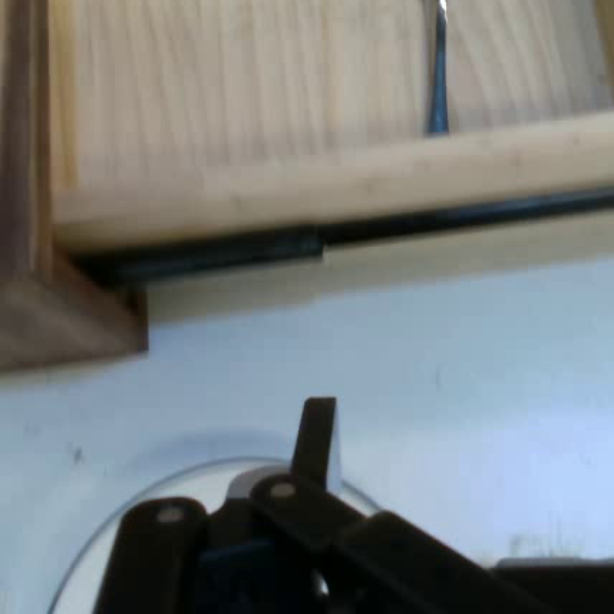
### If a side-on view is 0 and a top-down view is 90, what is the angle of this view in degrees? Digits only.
71

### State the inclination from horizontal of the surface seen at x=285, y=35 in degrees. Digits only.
4

